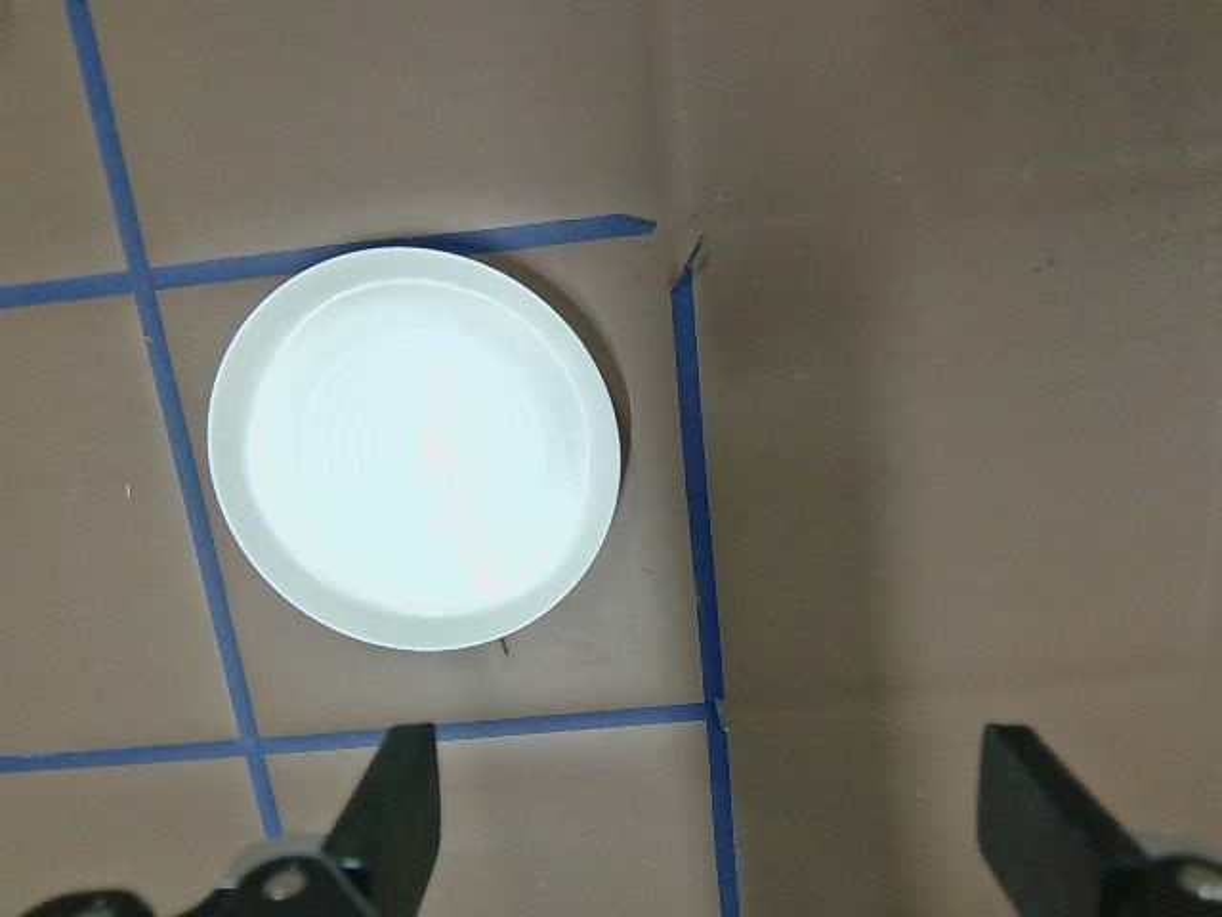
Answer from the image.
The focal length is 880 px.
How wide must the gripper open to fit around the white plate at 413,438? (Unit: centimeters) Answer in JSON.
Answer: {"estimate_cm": 18.2}
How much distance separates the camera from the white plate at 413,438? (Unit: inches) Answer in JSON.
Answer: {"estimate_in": 15.8}
